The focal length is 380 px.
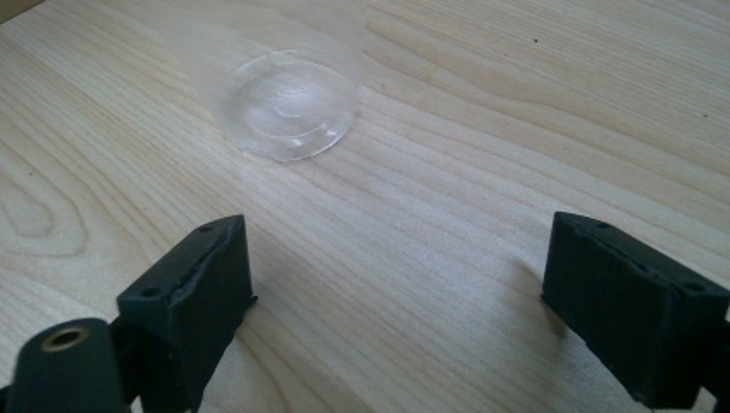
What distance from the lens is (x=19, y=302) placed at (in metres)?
0.100

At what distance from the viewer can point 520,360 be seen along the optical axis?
0.092 m

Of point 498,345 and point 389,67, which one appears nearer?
point 498,345

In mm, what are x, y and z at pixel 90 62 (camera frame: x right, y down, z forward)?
(-107, -56, 145)

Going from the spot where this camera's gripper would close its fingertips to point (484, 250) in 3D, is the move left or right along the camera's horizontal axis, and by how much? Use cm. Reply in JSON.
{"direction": "right", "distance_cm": 2.5}

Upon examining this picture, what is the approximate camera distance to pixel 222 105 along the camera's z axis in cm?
12.2

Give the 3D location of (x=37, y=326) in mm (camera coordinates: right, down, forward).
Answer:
(-85, 31, 97)

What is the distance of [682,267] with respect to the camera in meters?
0.061

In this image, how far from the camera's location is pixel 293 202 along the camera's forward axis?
0.115 metres

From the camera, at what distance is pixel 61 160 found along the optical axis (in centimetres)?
12.2

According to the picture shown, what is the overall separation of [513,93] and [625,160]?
0.043 m

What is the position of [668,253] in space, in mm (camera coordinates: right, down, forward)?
(87, 14, 106)

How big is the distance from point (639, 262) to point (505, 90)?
91 millimetres

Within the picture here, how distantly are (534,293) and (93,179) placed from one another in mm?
137

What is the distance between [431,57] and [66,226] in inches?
5.36

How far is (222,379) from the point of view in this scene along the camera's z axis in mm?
90

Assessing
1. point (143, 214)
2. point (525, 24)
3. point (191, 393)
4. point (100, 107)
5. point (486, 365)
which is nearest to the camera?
point (191, 393)

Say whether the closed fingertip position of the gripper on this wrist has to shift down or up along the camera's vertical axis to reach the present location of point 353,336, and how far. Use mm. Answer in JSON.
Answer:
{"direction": "down", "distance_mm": 27}

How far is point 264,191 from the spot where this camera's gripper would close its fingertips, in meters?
0.042

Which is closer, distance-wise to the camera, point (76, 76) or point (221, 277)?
point (221, 277)

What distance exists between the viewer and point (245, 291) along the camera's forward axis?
94 mm

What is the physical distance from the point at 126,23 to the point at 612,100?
196 mm

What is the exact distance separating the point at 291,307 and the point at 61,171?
9.0 centimetres

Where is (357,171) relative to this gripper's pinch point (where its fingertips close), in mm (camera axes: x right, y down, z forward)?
(-11, -18, 8)

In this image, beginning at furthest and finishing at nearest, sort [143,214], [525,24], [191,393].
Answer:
[525,24], [143,214], [191,393]

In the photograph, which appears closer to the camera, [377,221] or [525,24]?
[377,221]

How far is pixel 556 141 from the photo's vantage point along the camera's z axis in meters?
0.125
